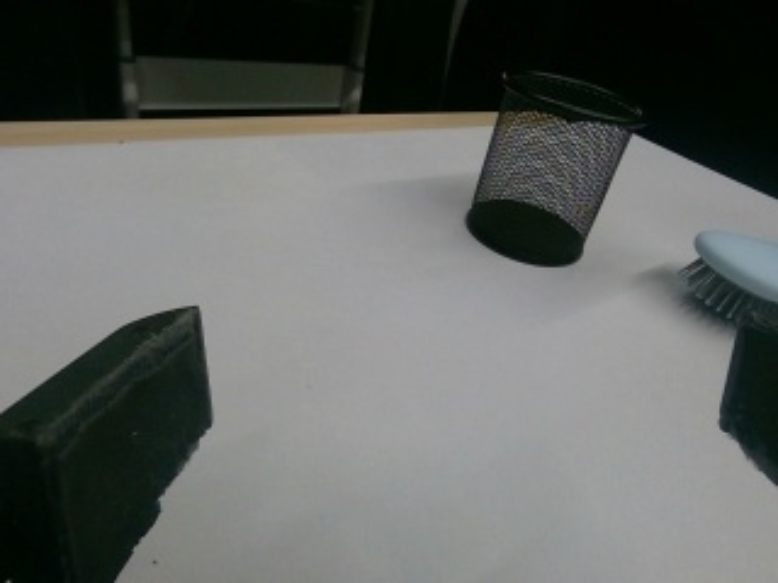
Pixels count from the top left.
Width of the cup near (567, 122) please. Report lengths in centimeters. That'd be about 7.7 centimeters.
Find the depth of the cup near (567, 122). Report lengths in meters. The cup near (567, 122) sits about 0.288 meters away.
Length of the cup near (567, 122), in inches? I'd put the cup near (567, 122) at 4.8 inches.
